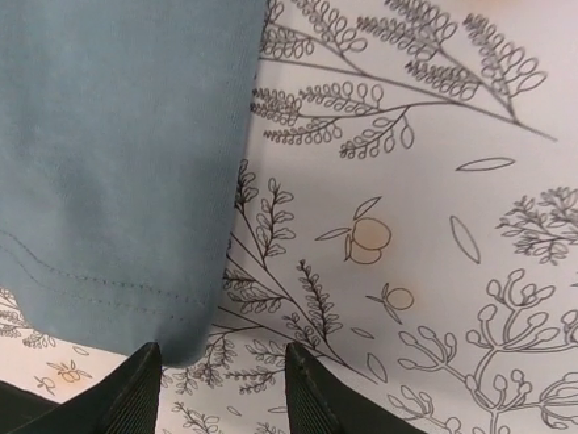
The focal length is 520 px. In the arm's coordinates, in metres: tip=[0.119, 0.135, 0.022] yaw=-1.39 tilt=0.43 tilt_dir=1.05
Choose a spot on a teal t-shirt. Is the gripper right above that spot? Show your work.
Teal t-shirt: at (29, 129)
Going straight down, the gripper lands at: (237, 325)
Offset right in the picture ≈ -0.056 m
Offset up in the picture ≈ 0.058 m
Picture right, in the arm's axes = (cos(yaw), sin(yaw)) = (cos(-1.39), sin(-1.39)) = (0.180, -0.984)
Picture up, in the arm's axes = (-sin(yaw), cos(yaw)) = (0.984, 0.180)
Move = offset right × picture right + offset up × picture up = -0.056 × (0.180, -0.984) + 0.058 × (0.984, 0.180) = (0.047, 0.066) m
Goal = tip + move = (0.119, 0.135) + (0.047, 0.066) = (0.166, 0.201) m
Distance to move = √(0.047² + 0.066²) = 0.081 m
Lined up (within 0.02 m)? 0.081 ≥ 0.02, so no
